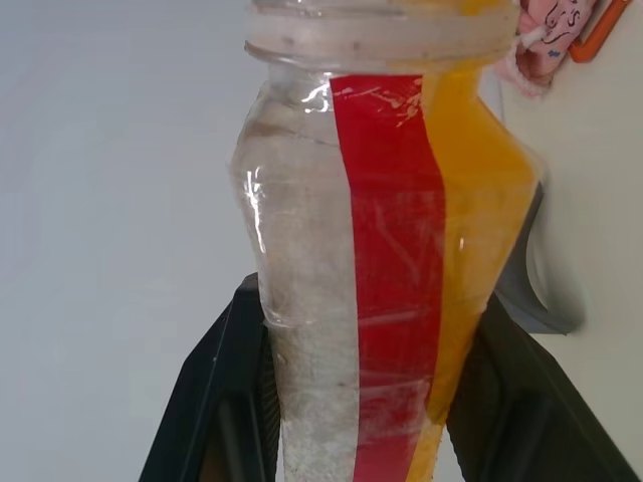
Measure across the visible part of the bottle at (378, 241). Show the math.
Actual size: about 4.1 cm
Endpoints: (251, 241), (514, 241)
Size in pixels = 514 - 251 = 263 px
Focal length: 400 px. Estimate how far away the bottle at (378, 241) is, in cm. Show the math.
Distance from the camera = focal length * actual size / size in pixels = 400 * 4.1 / 263 = 6.2 cm
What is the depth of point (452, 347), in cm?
6.6
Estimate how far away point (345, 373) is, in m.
0.067
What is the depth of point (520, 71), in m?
0.405
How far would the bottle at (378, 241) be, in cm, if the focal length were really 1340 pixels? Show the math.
Distance from the camera = focal length * actual size / size in pixels = 1340 * 4.1 / 263 = 20.9 cm
